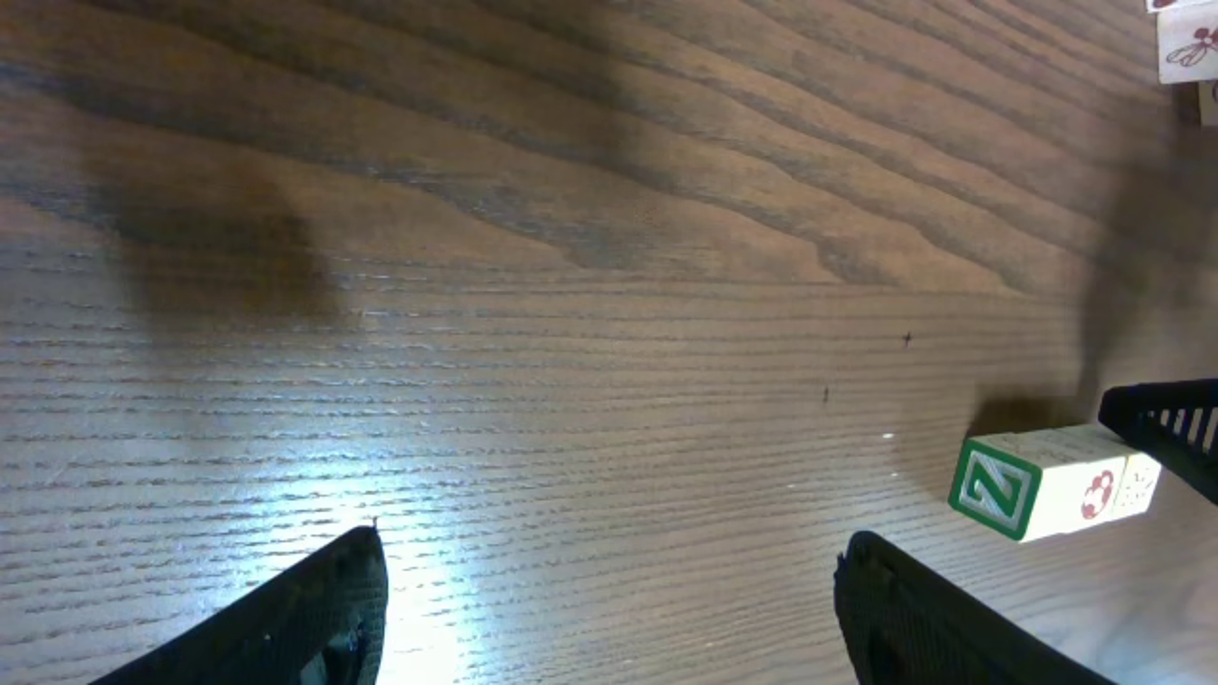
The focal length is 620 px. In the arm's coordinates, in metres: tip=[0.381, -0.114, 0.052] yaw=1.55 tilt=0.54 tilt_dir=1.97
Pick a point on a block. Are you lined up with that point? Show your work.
Block: pixel (1055, 482)
Where the gripper would land: (487, 429)
Gap right in the picture ~ 0.194 m
Gap up in the picture ~ -0.044 m
Picture right, in the arm's axes = (cos(yaw), sin(yaw)) = (cos(1.55), sin(1.55)) = (0.021, 1.000)
Picture up, in the arm's axes = (-sin(yaw), cos(yaw)) = (-1.000, 0.021)
Move = gap right * picture right + gap up * picture up = 0.194 * (0.021, 1.000) + (-0.044) * (-1.000, 0.021) = (0.048, 0.193) m
Target = tip + move = (0.381, -0.114) + (0.048, 0.193) = (0.429, 0.079) m
Length of the move = sqrt(0.048**2 + 0.193**2) = 0.199 m
Lined up (within 0.02 m)? 0.199 >= 0.02, so no
